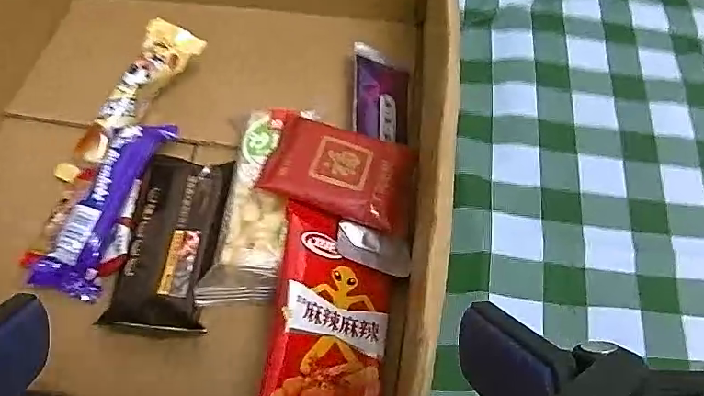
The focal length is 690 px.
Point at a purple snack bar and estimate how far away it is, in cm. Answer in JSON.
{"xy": [69, 268], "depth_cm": 33.8}
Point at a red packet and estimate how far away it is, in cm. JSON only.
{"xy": [360, 177], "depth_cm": 33.9}
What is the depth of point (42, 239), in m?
0.36
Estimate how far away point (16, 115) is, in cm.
43.4
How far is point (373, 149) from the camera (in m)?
0.35
